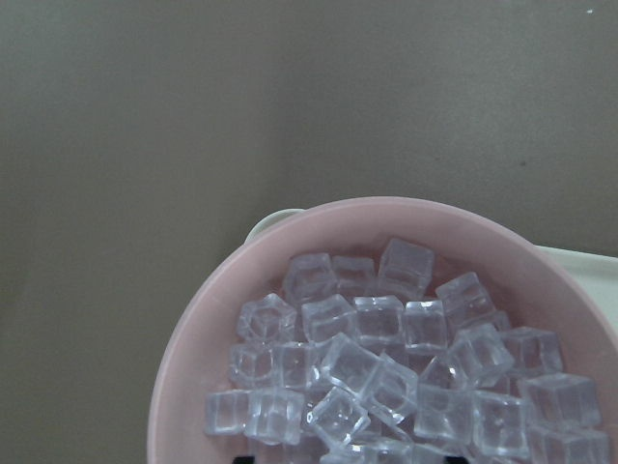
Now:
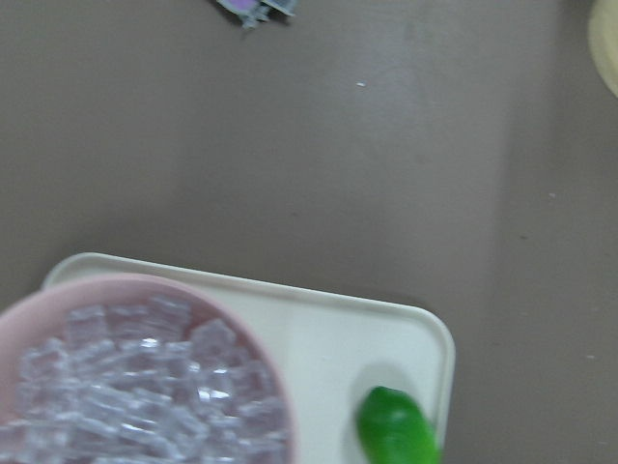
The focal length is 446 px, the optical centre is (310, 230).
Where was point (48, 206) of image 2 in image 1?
[242, 165]
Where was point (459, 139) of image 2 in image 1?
out of view
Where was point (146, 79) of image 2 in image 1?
[341, 27]
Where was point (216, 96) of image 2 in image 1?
[421, 37]
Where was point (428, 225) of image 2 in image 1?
out of view
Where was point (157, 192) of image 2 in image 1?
[359, 145]
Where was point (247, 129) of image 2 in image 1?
[460, 69]
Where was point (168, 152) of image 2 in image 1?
[369, 101]
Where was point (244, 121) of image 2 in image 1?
[456, 61]
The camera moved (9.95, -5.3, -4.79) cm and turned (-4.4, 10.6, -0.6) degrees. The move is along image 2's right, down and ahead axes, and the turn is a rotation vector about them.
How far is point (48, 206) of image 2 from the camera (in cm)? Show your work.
In image 1: (242, 165)
Lens distortion: small
Without the rotation = (242, 165) rotated by (4.4, -10.6, 0.6) degrees = (153, 124)
Shift in x = 153 - 48 = 105 px
Pixels from centre = 153 - 310 = -157 px
Depth = (focal length × move right - pixels from centre × move ahead) / shift = (446 × 9.95 - (-157) × (-4.79)) / 105 = (4437.7 - 752.03) / 105 = 3685.67 / 105 = 35.1 cm
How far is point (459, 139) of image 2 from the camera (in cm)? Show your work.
In image 1: out of view, so can't triangulate
Depth ≈ 37.0 cm
